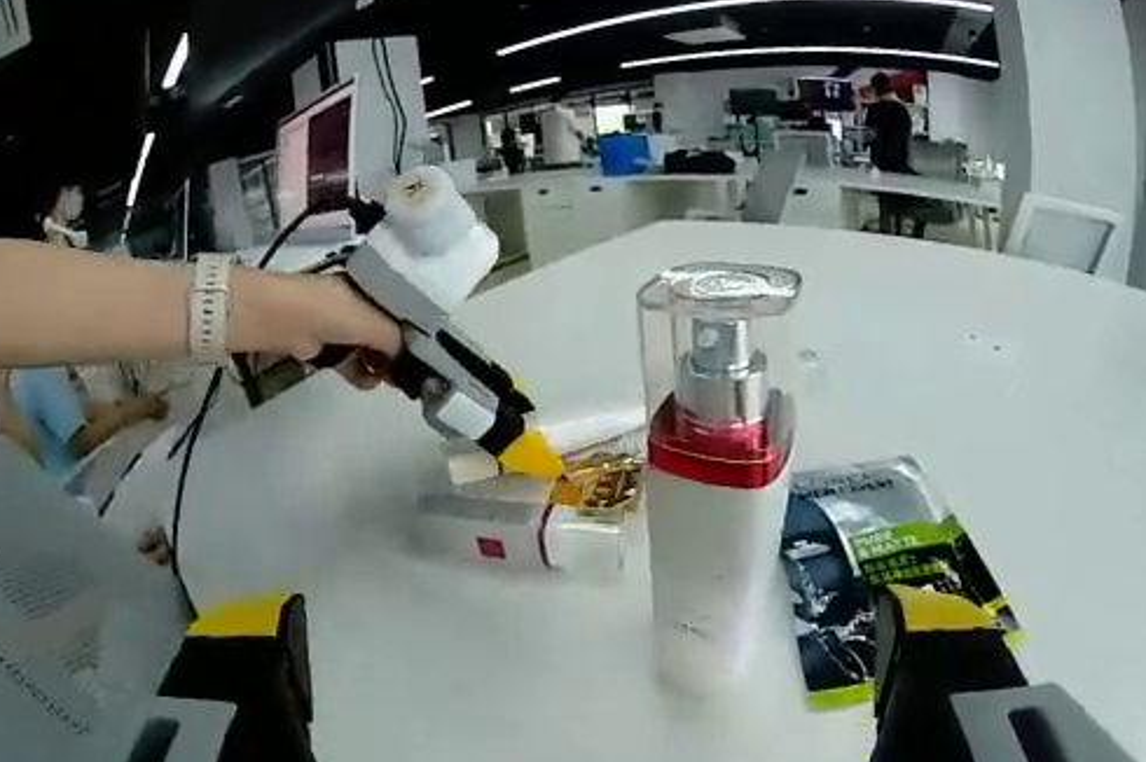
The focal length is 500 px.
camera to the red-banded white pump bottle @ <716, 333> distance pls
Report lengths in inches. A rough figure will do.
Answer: About 4 inches
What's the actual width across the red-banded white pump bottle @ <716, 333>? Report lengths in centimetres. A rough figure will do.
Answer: About 4 centimetres
